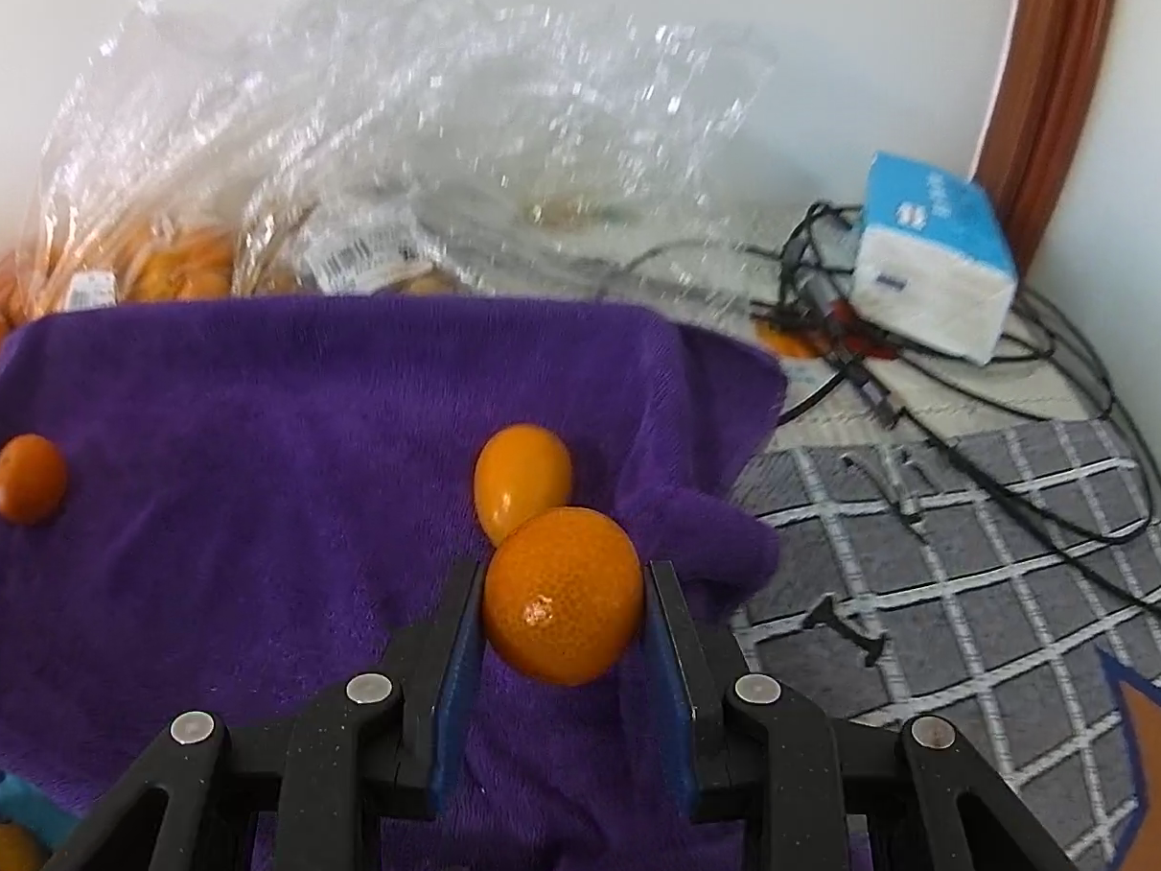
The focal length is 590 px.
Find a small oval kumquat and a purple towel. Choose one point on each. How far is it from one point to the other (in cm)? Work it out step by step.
Small oval kumquat: at (523, 482), depth: about 17.8 cm
Purple towel: at (284, 465), depth: about 20.9 cm
Offset across the image: about 9.5 cm
Depth offset = 20.9 - 17.8 = 3.1 cm
Straight-line distance = sqrt(offset across the image^2 + depth offset^2) = sqrt(9.5^2 + 3.1^2) = 10.0 cm
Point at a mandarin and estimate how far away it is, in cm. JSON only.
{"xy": [564, 595], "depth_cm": 10.1}
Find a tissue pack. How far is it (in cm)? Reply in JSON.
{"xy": [936, 264], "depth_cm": 24.3}
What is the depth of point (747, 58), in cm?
25.0
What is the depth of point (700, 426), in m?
0.206
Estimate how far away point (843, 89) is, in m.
0.324
